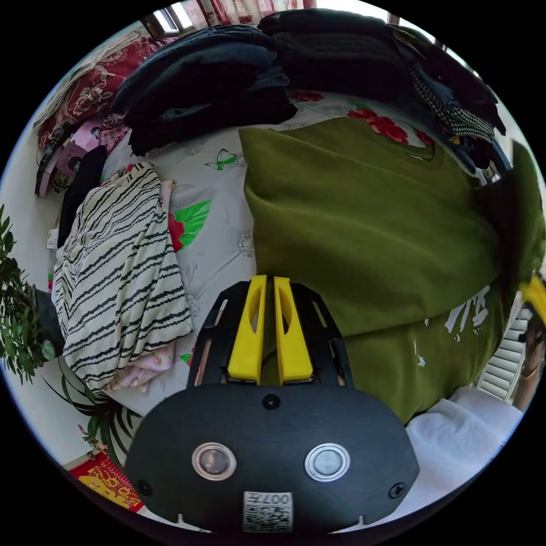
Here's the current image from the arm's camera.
1. Camera-to-bean green long sleeve shirt located at (364, 227) range? In centimeters, please.
17.4
2. Need depth of the point at (223, 145) from the camera. In centimeters, please.
22.3
3. what depth is the bed located at (219, 250) at
In centimeters, please.
20.3
4. What's the z-distance of the point at (187, 267) from the camera? In centimeters, please.
20.4
5. Estimate the distance between the camera and the point at (361, 257). In centimeters, please.
16.2
6. How far do you reckon the bean green long sleeve shirt located at (364, 227) is from the bed located at (219, 250)? In centimeters, please.
18.8
